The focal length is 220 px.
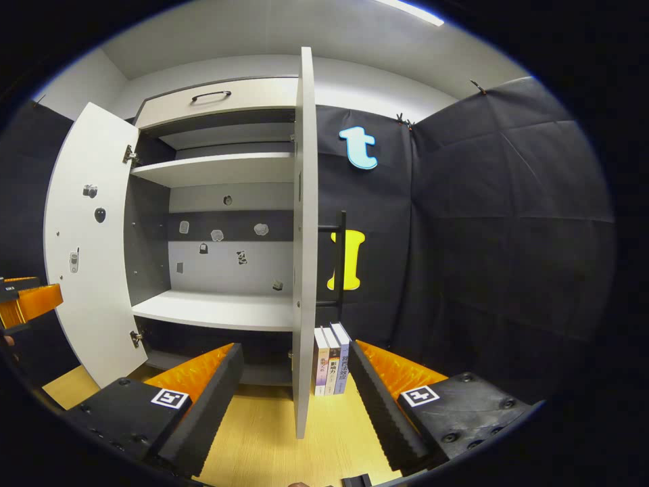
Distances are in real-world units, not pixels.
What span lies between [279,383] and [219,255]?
461mm

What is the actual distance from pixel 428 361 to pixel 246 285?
2.760 ft

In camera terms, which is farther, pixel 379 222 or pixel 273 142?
pixel 379 222

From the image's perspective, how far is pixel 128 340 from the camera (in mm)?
321

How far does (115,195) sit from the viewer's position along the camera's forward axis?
312 mm

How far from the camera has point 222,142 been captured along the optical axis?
0.586 m

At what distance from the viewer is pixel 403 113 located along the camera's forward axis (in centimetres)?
97.0

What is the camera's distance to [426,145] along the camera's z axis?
86.1 cm

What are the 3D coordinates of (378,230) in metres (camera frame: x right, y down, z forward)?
(0.226, -0.059, 0.887)

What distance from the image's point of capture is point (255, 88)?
1.308 feet

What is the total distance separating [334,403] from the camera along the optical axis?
46.0 cm

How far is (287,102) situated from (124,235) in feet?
1.803

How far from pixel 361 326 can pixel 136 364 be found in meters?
0.871

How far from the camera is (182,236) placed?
0.593 meters

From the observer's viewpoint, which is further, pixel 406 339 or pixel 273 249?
pixel 406 339

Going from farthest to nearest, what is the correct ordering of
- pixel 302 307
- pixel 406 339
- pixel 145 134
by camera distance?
1. pixel 406 339
2. pixel 145 134
3. pixel 302 307

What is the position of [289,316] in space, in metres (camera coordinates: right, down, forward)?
(-0.081, 0.198, 0.484)

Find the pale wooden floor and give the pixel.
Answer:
(266, 447)
